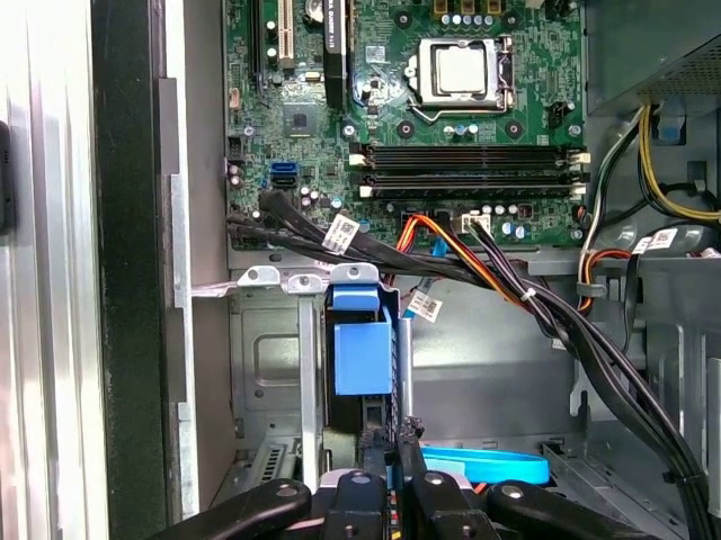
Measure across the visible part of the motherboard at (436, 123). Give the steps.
Real size: about 24.4 cm
Edge pixels: (227, 123), (582, 123)
Size in the image = 582 - 227 = 355 px
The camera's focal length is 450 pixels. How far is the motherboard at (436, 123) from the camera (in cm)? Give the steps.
Depth = focal length * real size / size in the image = 450 * 24.4 / 355 = 30.9 cm
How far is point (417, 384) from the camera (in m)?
0.322
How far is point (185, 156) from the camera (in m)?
0.148
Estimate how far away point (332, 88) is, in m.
0.245
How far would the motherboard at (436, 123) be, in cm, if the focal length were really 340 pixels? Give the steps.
Depth = focal length * real size / size in the image = 340 * 24.4 / 355 = 23.4 cm
